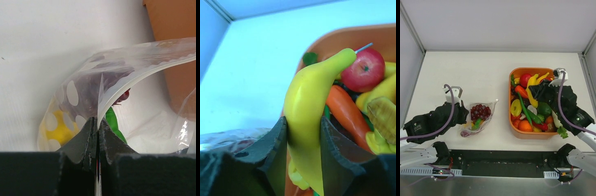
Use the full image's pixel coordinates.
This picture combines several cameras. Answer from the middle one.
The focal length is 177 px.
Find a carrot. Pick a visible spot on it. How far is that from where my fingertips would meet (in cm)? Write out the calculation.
Where the fingertips would meet: at (302, 118), depth ≈ 14.9 cm
Carrot: at (343, 110), depth ≈ 29.6 cm
Forward = object depth - fingertip depth = 29.6 - 14.9 = 14.7 cm
Right of the fingertips ≈ 6.7 cm
Down from the fingertips ≈ 0.3 cm
Distance = √(forward² + right² + down²) = √(14.7² + 6.7² + 0.3²) = 16.2 cm
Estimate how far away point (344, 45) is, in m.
0.320
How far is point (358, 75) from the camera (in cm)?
27.3
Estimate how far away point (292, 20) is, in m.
0.660
